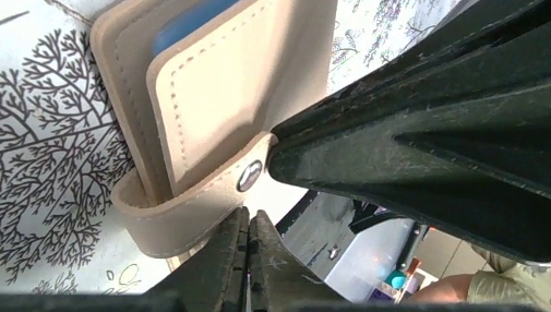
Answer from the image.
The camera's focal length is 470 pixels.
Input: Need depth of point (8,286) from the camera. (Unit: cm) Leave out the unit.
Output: 9.8
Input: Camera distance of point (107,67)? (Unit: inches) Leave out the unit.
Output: 3.6
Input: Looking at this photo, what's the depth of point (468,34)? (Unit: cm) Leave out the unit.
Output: 10.9
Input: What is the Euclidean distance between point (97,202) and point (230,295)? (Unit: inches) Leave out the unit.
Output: 1.9
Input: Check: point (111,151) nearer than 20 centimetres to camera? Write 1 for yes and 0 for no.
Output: 1
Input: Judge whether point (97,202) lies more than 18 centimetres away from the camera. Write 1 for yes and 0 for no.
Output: 0
